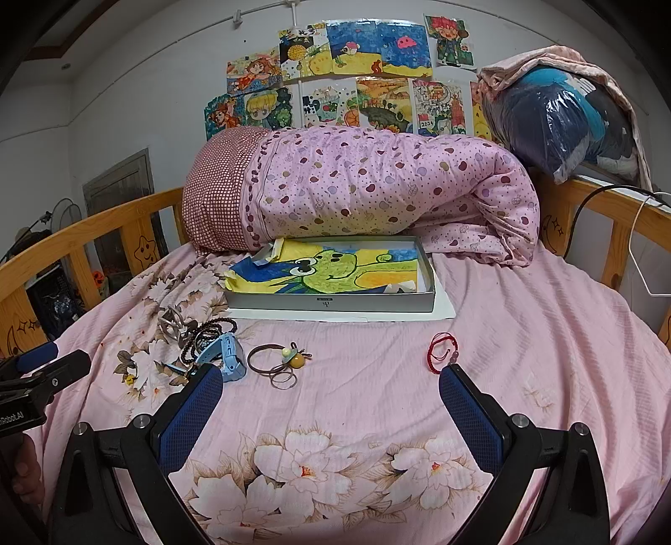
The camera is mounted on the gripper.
Input: Where in the image do you see a watch, and how far from the camera (in centimeters)? Not visible? Then just say 'missing'.
Output: [227, 356], 27 centimetres
Input: Where in the image can you see the box? Not visible? Then just say 'missing'.
Output: [331, 303]
Input: What's the camera's distance to point [294, 89]? Roughly is fine. Reply in plain English.
Output: It's 96 centimetres away.
Input: How far is point [488, 423] from where the picture was taken? Roughly is fine. Reply in plain English.
Output: It's about 6 centimetres away.
